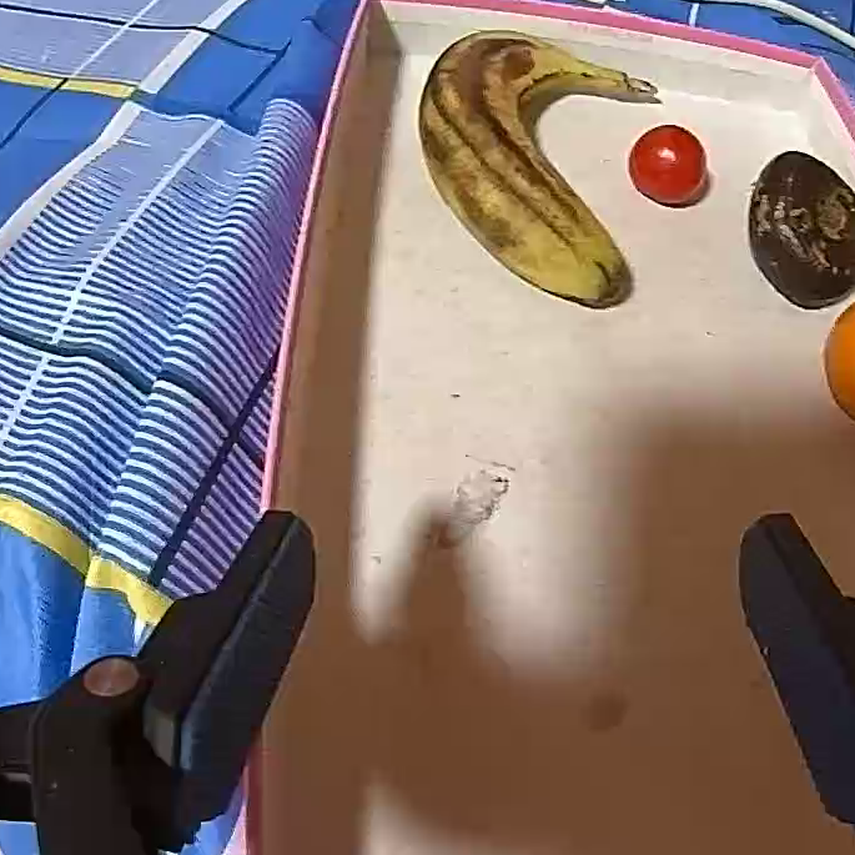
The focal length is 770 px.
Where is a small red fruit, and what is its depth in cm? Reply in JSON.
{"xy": [665, 161], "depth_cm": 23.8}
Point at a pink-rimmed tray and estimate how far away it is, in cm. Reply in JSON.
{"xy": [533, 803], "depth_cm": 13.3}
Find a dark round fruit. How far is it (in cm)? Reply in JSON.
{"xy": [811, 234], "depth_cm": 21.9}
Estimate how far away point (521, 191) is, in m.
0.205
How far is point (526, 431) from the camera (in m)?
0.188
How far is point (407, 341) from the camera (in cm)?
19.7
